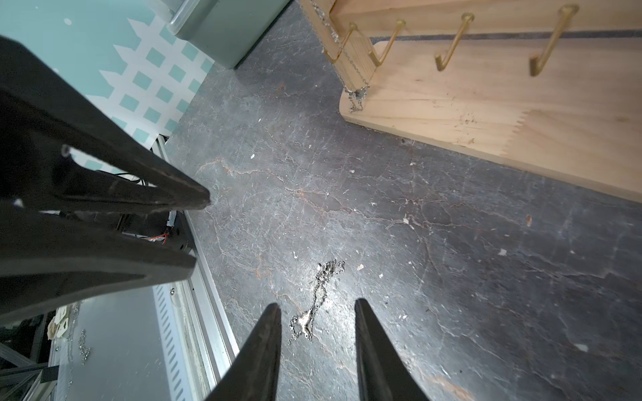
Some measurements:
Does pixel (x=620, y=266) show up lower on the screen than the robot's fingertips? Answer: No.
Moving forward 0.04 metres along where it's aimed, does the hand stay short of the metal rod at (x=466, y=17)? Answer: Yes.
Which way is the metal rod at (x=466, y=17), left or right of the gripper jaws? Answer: Right.
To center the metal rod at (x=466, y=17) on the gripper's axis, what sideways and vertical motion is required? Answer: 0.082 metres to the right and 0.114 metres up.
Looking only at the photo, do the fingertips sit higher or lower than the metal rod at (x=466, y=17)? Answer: Lower.
